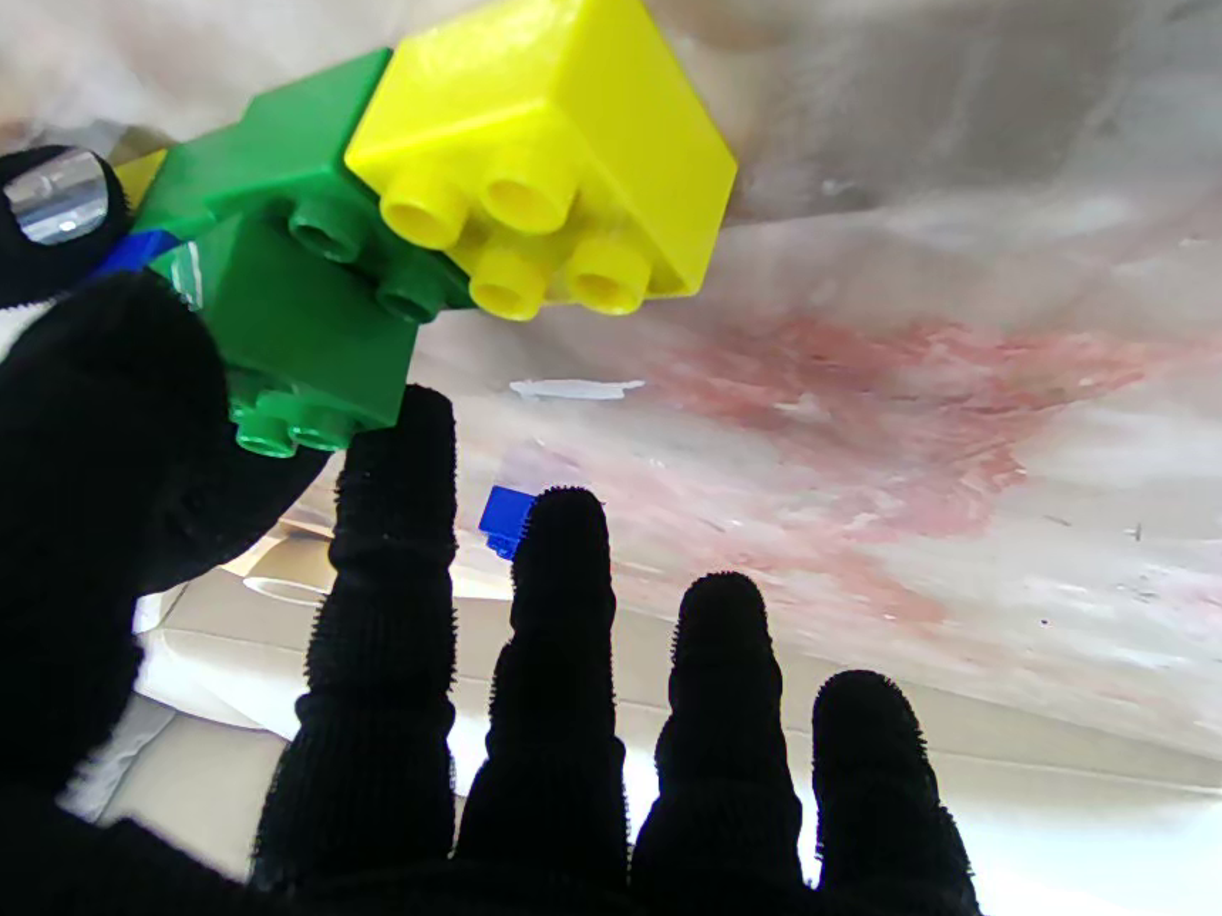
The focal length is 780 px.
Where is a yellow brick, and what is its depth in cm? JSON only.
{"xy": [535, 151], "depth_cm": 7.7}
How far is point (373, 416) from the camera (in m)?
0.115
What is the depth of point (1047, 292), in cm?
10.7
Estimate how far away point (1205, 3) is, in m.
0.066
